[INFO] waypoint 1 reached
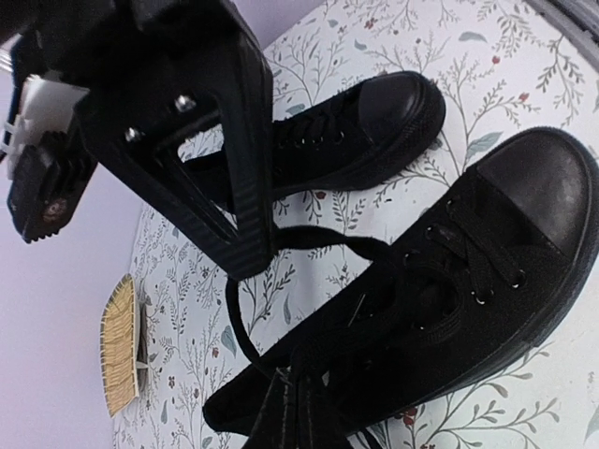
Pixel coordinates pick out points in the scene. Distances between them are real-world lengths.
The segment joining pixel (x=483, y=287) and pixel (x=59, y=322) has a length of 597 mm.
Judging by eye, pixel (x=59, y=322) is 428 mm from the camera.
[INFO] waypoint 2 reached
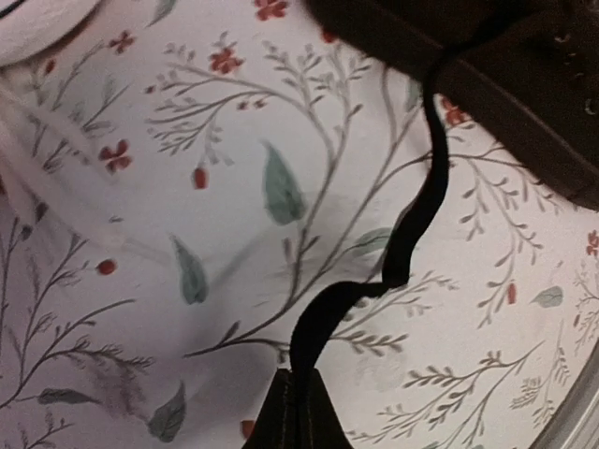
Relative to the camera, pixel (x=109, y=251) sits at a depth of 105 mm.
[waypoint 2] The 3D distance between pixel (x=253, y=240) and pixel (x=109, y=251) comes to 55 mm.
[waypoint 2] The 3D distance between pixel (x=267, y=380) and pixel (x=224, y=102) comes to 107 mm.
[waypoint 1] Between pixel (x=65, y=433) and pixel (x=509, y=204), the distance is 642 mm.
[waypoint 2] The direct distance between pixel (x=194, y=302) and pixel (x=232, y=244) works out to 25 mm.
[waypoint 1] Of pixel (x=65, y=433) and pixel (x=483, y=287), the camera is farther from pixel (x=65, y=433).
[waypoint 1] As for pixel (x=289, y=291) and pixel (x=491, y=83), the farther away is pixel (x=289, y=291).
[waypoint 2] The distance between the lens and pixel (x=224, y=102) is 115 mm.
